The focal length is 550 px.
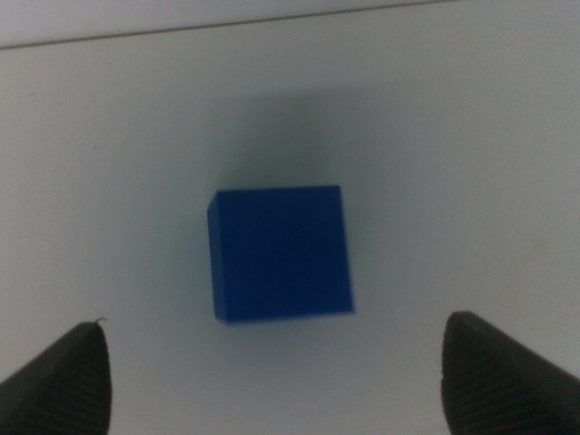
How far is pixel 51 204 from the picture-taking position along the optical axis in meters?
0.237

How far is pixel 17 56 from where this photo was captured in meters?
0.243

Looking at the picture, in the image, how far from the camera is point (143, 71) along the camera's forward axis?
25.4 cm

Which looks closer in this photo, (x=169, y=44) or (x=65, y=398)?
(x=65, y=398)

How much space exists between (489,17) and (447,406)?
0.238 m

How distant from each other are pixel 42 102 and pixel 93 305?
94 millimetres

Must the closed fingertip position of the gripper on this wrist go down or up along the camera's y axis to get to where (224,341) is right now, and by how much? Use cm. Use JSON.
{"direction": "down", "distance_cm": 2.6}

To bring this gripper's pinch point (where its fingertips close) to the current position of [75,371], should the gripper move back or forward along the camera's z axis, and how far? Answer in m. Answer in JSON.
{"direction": "back", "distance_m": 0.021}

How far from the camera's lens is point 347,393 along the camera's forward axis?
0.819 ft

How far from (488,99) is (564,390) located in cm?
22.7

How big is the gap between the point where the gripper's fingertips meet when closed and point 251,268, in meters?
0.083

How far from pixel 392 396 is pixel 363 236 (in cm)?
7.5

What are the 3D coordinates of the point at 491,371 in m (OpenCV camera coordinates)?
(0.035, 0.027, 0.096)

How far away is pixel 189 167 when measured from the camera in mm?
251

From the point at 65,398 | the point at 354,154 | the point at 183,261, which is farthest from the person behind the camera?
the point at 354,154

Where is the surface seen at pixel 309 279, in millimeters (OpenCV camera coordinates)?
(7, 23, 203)

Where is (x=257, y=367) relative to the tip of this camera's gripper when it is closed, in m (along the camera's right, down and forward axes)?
(-0.012, 0.038, 0.125)

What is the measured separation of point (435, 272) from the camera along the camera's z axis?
266 mm

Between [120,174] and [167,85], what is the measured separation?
0.048 meters

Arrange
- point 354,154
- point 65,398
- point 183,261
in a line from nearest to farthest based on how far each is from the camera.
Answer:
point 65,398 → point 183,261 → point 354,154

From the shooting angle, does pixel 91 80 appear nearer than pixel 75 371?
No

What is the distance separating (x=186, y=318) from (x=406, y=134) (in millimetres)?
138

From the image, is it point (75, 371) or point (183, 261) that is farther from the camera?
point (183, 261)

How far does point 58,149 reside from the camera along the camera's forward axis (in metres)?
0.241

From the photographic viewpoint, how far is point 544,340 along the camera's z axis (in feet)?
0.889

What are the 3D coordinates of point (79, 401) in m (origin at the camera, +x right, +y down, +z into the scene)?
(-0.039, 0.034, 0.099)

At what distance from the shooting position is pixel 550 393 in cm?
8.3
